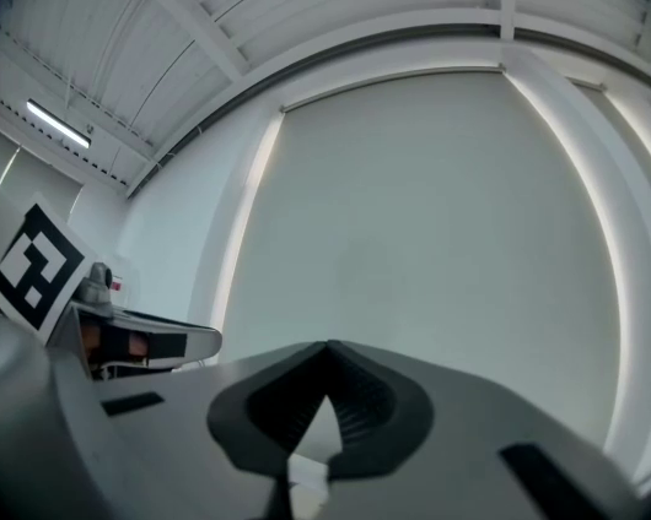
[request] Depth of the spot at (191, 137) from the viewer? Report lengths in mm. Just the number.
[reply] 1439
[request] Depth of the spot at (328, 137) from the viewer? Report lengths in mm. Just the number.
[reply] 812
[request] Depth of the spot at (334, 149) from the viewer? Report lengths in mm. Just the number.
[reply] 770
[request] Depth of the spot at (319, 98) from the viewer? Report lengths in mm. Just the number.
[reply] 987
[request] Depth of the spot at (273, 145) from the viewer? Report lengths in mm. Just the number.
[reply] 989
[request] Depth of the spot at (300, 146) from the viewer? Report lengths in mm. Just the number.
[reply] 876
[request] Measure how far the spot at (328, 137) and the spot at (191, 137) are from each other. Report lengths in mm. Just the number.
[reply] 1671
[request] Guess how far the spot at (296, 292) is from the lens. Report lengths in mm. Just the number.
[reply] 623
